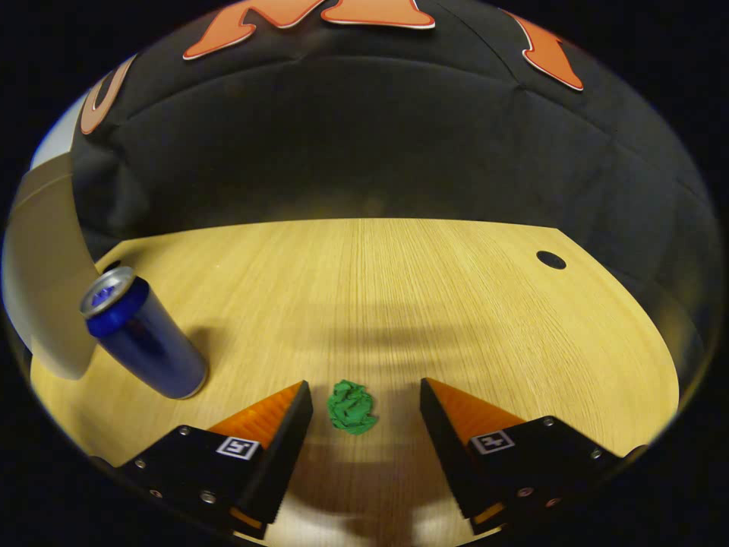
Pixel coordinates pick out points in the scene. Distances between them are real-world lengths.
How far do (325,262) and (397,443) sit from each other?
0.240m

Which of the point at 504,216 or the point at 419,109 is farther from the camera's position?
the point at 504,216

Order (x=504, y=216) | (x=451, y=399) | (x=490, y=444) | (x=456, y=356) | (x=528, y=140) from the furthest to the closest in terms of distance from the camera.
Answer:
1. (x=504, y=216)
2. (x=528, y=140)
3. (x=456, y=356)
4. (x=451, y=399)
5. (x=490, y=444)

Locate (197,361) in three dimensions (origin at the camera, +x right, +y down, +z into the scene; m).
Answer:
(-0.138, 0.081, 0.155)

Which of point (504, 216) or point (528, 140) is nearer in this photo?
point (528, 140)

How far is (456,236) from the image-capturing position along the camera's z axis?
359mm

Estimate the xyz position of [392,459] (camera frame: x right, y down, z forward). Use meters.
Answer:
(0.019, 0.133, 0.112)

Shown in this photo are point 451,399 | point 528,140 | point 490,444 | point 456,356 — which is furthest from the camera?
point 528,140

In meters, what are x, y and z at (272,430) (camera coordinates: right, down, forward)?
(-0.041, 0.081, 0.084)

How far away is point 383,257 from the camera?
0.311 m

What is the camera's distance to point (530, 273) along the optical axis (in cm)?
27.4

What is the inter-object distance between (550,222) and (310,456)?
1.955 ft

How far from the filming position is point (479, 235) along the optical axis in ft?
1.186

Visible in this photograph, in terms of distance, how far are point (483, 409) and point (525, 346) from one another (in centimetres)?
12.4

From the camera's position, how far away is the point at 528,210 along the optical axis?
0.400 meters

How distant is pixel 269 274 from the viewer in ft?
0.934

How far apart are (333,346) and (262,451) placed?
13.1cm

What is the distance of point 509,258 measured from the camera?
306 millimetres

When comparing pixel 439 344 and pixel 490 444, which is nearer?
pixel 490 444

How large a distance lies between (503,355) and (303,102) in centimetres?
43.1

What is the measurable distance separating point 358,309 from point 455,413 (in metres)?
0.151

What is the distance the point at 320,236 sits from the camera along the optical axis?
362 mm

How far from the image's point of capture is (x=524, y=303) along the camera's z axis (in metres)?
0.228
